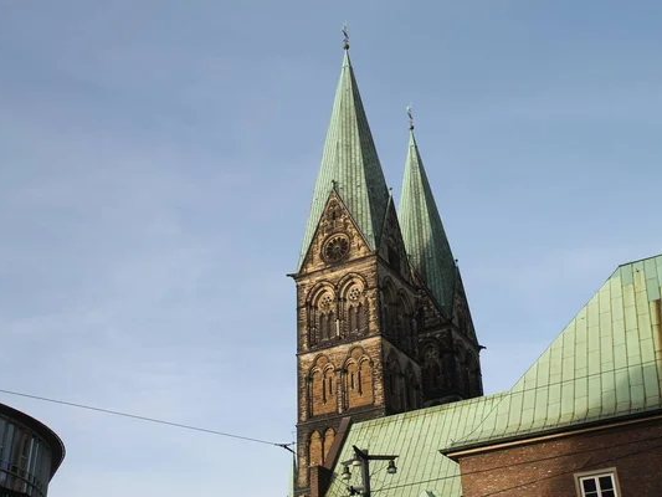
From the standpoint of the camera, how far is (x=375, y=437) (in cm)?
4047

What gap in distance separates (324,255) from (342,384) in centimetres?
836

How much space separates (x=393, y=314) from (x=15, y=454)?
72.7 feet

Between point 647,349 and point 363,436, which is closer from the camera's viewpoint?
point 647,349

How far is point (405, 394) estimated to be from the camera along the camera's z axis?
5091 centimetres

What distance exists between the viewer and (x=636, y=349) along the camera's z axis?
2748 cm

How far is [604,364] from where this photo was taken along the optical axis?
27842mm

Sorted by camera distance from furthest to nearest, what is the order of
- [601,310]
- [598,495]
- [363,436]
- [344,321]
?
[344,321]
[363,436]
[601,310]
[598,495]

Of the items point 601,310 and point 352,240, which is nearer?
point 601,310

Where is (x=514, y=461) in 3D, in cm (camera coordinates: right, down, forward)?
(542, 628, 2692)

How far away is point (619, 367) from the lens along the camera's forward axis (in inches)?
1077

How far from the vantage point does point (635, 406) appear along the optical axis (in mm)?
25681

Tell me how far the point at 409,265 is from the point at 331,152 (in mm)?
8711

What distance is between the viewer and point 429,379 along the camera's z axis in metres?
58.9

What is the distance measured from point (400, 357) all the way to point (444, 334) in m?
8.77

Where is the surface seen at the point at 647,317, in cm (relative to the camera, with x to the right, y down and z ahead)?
(982, 214, 2821)

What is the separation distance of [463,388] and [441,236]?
11.7m

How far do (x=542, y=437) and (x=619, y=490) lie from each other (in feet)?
8.98

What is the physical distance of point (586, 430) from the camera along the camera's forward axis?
26.0 m

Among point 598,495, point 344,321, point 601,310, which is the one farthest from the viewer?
point 344,321

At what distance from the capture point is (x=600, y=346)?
28.5 m

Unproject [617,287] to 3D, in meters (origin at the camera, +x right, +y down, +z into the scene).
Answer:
(9.42, 1.28, 29.90)

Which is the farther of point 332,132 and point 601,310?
point 332,132
